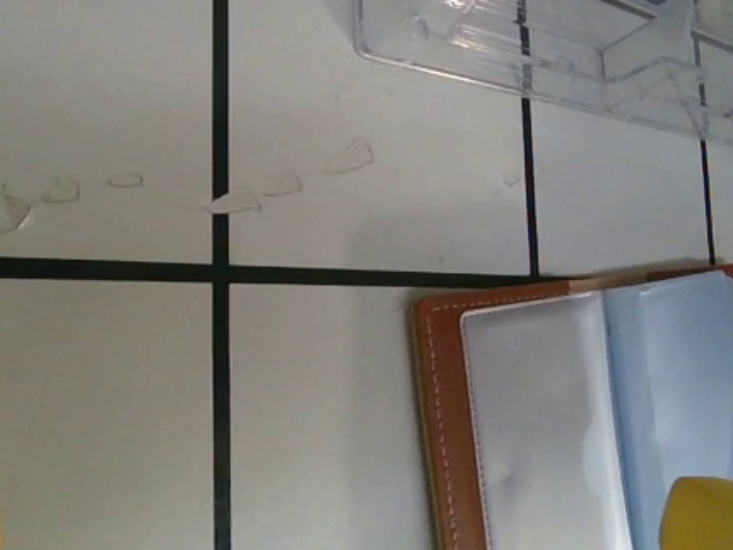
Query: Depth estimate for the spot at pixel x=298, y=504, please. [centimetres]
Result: About 14.9 centimetres
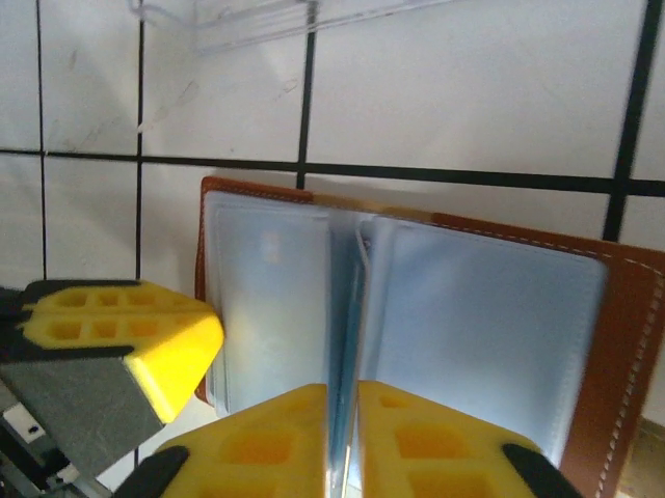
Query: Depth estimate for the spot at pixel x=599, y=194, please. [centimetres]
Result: About 10.5 centimetres
